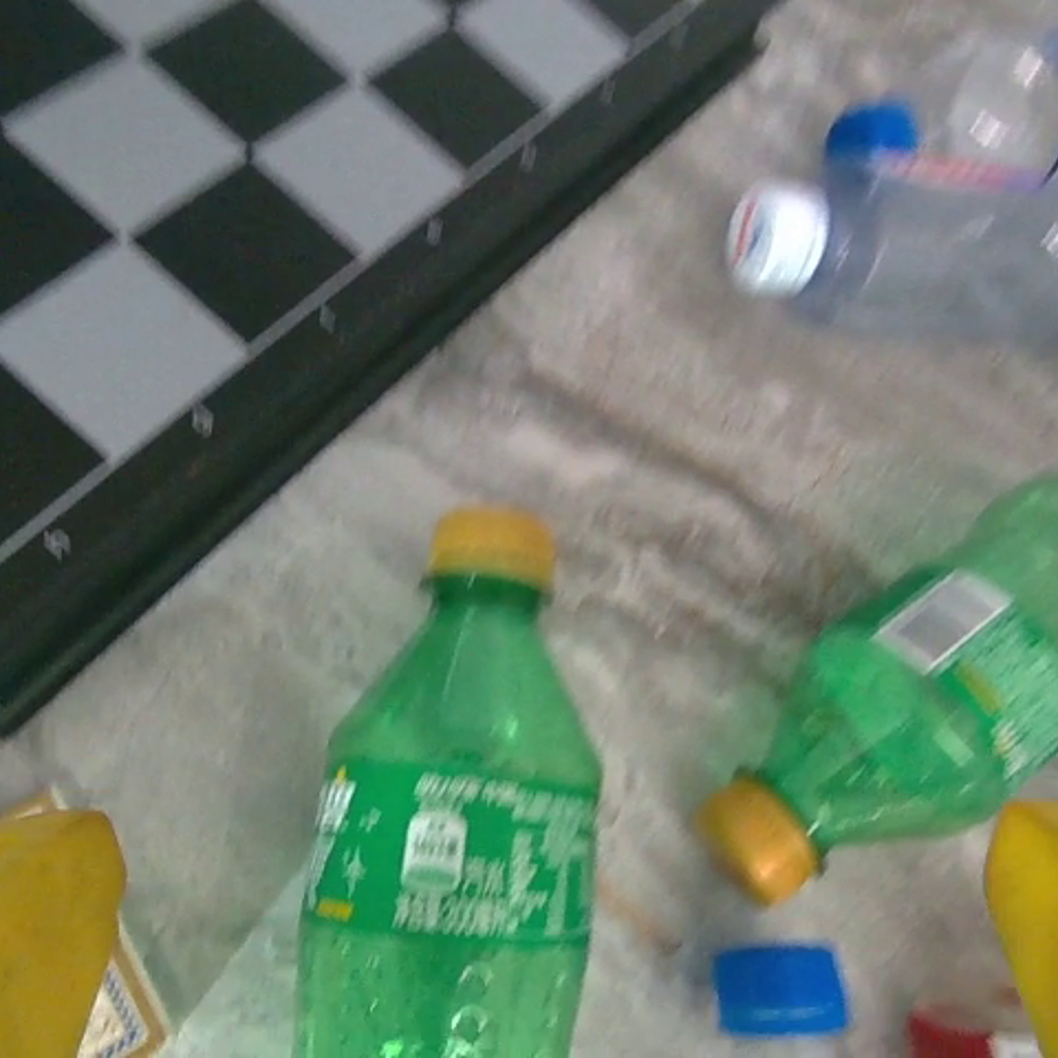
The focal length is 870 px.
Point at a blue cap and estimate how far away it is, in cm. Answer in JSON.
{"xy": [779, 990], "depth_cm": 19.7}
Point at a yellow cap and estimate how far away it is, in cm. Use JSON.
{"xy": [754, 836], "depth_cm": 20.8}
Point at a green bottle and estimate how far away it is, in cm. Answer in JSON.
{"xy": [450, 887], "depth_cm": 15.9}
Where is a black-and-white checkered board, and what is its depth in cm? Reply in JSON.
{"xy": [133, 232], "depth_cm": 20.3}
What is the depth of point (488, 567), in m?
0.20
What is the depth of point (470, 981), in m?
0.16
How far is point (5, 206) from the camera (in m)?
0.20
